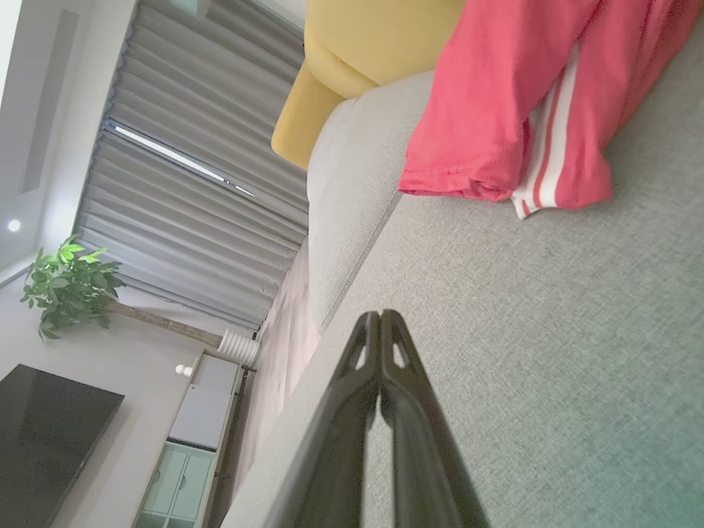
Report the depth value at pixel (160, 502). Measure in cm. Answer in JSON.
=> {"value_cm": 191.9}
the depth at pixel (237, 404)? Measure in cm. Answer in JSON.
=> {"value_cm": 319.4}
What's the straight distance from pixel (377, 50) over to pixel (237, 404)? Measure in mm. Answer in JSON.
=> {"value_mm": 3056}
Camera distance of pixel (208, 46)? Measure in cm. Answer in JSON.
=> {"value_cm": 325.2}
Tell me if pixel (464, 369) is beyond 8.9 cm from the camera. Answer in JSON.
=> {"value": true}
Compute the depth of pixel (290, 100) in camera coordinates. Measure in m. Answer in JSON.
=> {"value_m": 2.643}
